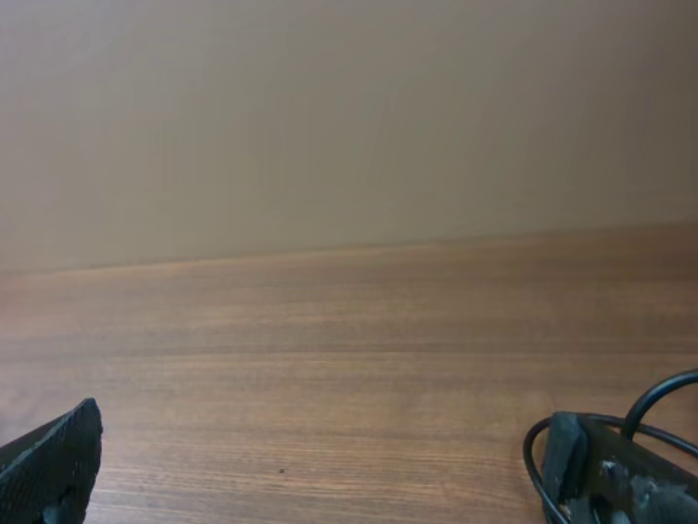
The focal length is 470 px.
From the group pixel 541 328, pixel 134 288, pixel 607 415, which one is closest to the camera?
pixel 607 415

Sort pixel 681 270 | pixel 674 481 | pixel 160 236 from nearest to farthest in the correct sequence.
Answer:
pixel 674 481 → pixel 681 270 → pixel 160 236

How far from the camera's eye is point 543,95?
1.761 feet

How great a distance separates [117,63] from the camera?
0.580 meters

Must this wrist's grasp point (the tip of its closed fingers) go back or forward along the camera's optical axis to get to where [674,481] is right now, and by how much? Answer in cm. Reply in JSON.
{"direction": "back", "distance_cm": 2.7}

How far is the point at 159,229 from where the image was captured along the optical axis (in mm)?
678

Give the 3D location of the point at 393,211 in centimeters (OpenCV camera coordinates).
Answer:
(5.7, -6.6, 62.0)

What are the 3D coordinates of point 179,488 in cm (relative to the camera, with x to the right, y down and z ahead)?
(-11.7, 15.6, 31.9)

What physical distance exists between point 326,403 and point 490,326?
16.9cm

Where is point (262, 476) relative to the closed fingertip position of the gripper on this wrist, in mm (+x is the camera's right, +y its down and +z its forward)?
(-55, 112, 224)

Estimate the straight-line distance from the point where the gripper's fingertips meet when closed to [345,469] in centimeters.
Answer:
24.5

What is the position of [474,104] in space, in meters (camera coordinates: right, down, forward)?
(0.145, -0.182, 0.549)

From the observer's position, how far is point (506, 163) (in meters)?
0.574

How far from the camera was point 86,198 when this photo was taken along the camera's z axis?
671 millimetres

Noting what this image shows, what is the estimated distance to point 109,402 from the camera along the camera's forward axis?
1.356 feet

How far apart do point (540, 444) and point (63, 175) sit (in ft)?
2.246

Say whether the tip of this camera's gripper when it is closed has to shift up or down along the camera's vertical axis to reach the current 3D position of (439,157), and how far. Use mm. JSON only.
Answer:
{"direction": "up", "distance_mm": 162}

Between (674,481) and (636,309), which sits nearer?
(674,481)

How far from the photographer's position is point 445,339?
43.1 centimetres

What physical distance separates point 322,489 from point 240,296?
30.1 cm

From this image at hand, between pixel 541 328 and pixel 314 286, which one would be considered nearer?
pixel 541 328

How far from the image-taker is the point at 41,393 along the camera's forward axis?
1.440 feet

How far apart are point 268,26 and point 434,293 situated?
35.8cm

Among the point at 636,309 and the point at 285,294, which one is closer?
the point at 636,309

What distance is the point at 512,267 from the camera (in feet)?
1.756

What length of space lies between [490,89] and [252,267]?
368 millimetres

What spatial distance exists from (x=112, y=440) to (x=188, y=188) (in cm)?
36.9
